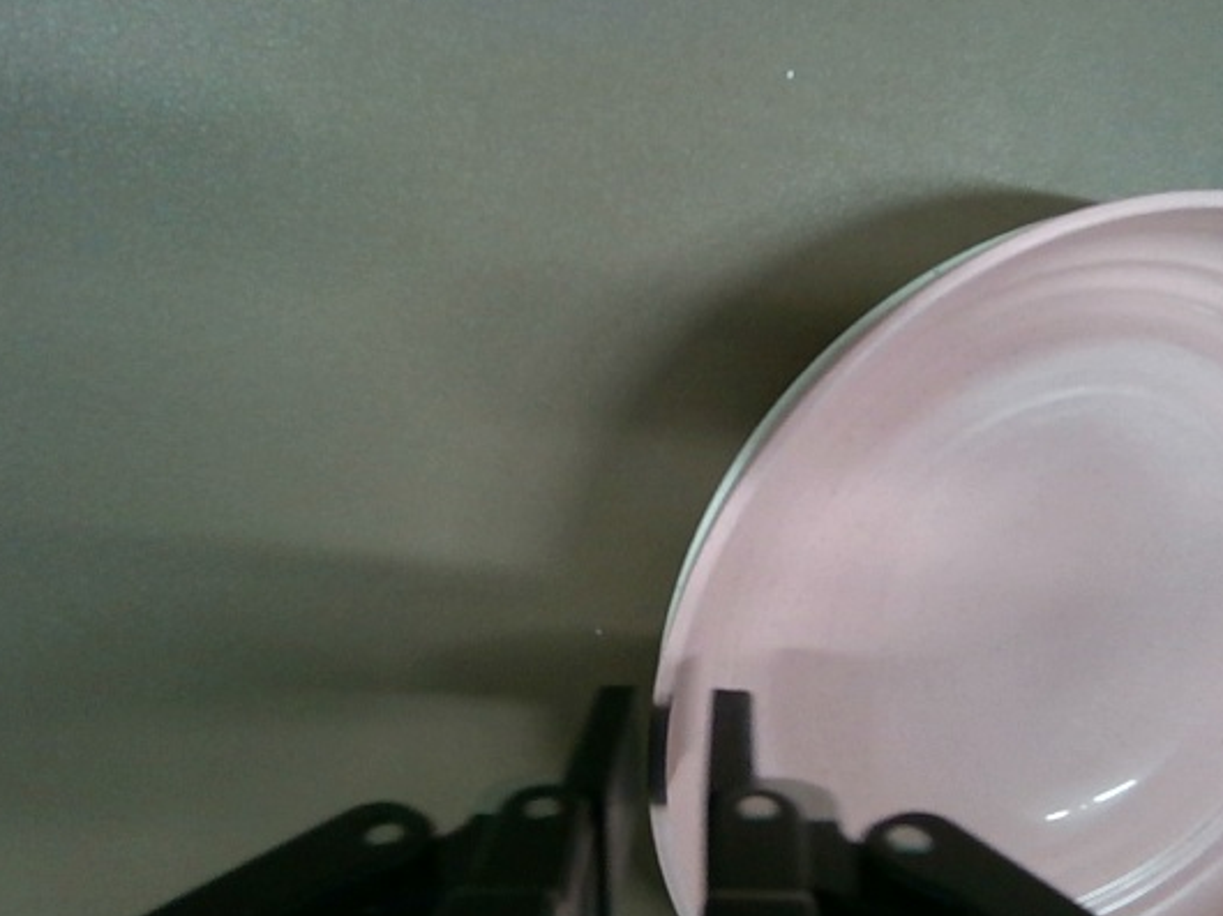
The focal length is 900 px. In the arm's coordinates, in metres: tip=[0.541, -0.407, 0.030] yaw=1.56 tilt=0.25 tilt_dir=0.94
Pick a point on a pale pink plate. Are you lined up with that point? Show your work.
Pale pink plate: pixel (1078, 571)
Where the gripper would land: (673, 774)
Offset right in the image ~ 0.083 m
Offset up in the image ~ 0.031 m
Image right, in the arm's axes = (cos(yaw), sin(yaw)) = (cos(1.56), sin(1.56)) = (0.011, 1.000)
Image up, in the arm's axes = (-sin(yaw), cos(yaw)) = (-1.000, 0.011)
Move = offset right * image right + offset up * image up = 0.083 * (0.011, 1.000) + 0.031 * (-1.000, 0.011) = (-0.030, 0.083) m
New position = tip + move = (0.541, -0.407) + (-0.030, 0.083) = (0.511, -0.324) m
Length of the move = sqrt((-0.030)**2 + 0.083**2) = 0.088 m
Lined up (within 0.02 m)? 0.088 >= 0.02, so no
